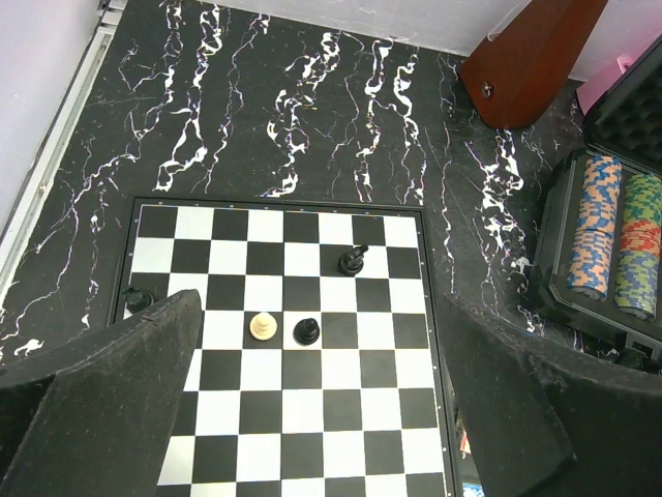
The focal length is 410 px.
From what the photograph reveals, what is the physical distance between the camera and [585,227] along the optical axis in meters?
0.426

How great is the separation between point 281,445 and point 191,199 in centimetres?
25.2

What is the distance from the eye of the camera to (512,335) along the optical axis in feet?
0.323

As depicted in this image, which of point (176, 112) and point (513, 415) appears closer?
point (513, 415)

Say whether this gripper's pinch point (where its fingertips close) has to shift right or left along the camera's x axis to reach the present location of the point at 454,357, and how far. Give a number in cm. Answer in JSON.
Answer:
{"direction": "right", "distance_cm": 4.4}

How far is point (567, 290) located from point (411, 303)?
0.159 m

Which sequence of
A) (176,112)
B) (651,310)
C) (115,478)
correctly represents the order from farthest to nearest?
1. (176,112)
2. (651,310)
3. (115,478)

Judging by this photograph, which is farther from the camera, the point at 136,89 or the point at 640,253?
the point at 136,89

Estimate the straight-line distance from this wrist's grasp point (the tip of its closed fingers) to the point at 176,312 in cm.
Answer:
5.0

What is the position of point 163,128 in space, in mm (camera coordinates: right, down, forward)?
(-184, -142, 466)

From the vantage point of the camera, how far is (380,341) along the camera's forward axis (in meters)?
0.388

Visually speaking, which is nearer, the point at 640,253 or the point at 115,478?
the point at 115,478

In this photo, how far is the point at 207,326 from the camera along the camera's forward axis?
1.211ft

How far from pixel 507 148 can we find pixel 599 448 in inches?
21.05

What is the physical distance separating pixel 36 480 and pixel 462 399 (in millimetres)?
107

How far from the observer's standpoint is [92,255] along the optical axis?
1.312 ft

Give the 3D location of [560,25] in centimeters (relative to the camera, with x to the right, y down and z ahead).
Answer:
(25.2, -24.1, 42.6)

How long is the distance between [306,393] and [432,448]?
12.3 cm

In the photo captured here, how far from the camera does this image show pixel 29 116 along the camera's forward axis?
0.443 m

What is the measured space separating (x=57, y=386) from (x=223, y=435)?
11.90 inches

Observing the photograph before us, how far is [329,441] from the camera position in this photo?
0.349 m

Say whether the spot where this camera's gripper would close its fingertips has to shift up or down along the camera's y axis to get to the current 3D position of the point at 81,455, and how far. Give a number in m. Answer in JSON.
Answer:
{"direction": "down", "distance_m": 0.020}

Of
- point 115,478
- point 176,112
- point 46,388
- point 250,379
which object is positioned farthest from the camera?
point 176,112

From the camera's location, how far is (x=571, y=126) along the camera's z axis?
22.26 inches

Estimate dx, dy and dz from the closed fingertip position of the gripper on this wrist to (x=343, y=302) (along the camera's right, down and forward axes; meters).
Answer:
(0.022, 0.032, 0.247)

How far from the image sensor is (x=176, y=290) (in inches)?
14.86

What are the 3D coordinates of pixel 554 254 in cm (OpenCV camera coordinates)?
(24.3, 0.2, 42.3)
